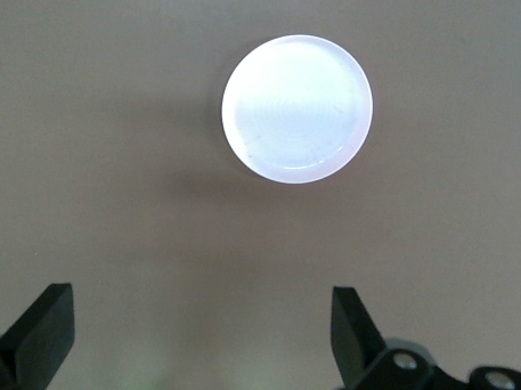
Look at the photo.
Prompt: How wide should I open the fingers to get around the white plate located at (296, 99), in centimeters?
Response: The white plate located at (296, 99): about 18.6 centimeters.

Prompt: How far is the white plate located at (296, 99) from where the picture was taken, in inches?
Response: Depth: 21.7 inches.

